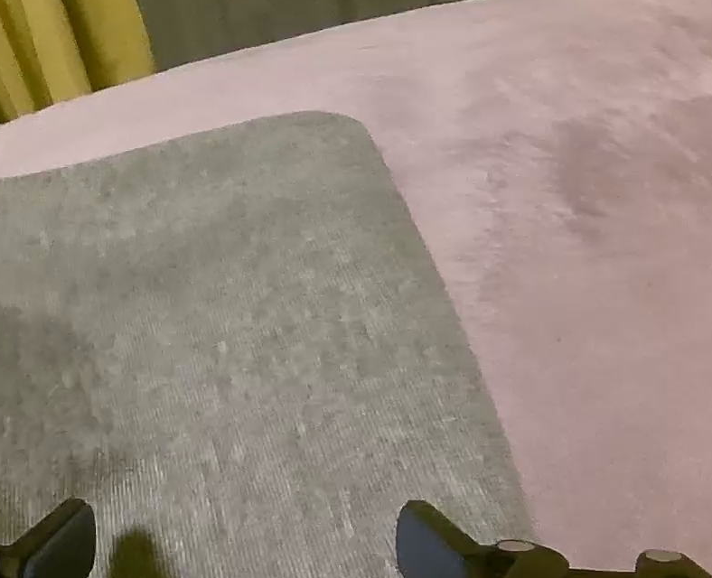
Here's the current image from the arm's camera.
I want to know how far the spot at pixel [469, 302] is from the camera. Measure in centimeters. 23.2 centimeters
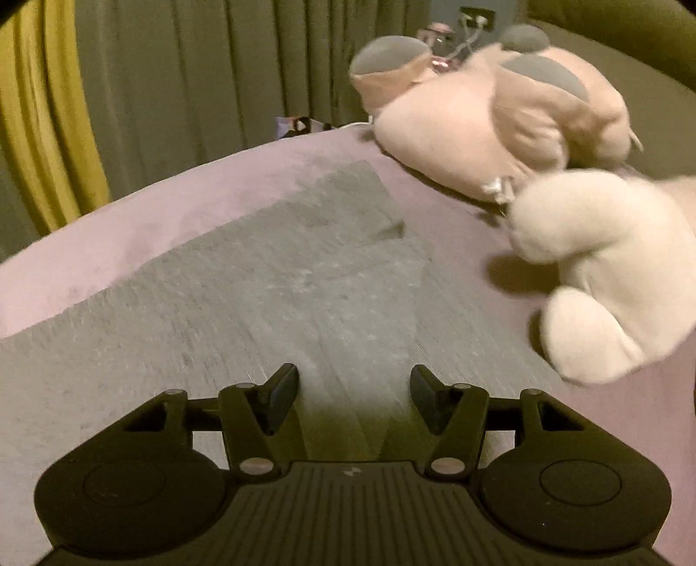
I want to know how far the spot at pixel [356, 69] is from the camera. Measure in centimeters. 38.3 centimeters
